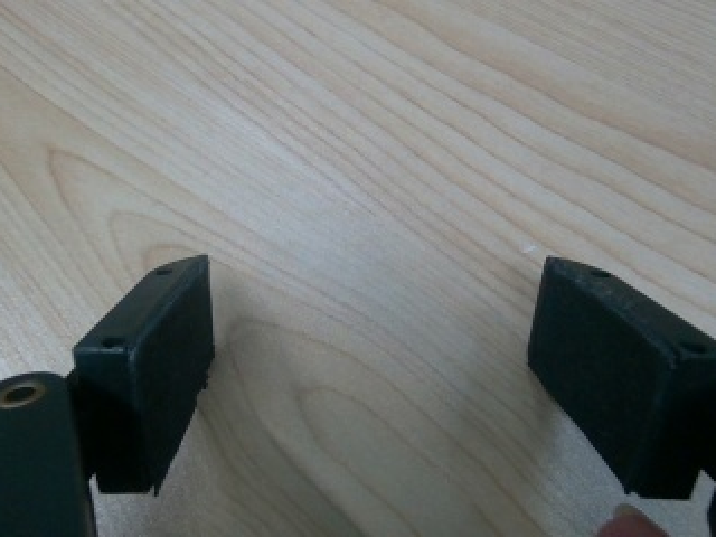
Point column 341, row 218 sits 0.123 meters from the camera.
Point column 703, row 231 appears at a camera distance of 0.126 meters.
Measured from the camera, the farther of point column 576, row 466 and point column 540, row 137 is point column 540, row 137.
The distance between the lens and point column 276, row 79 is 0.147 meters.
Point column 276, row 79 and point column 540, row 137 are 0.079 meters apart.
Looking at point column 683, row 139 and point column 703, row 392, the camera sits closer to point column 703, row 392.
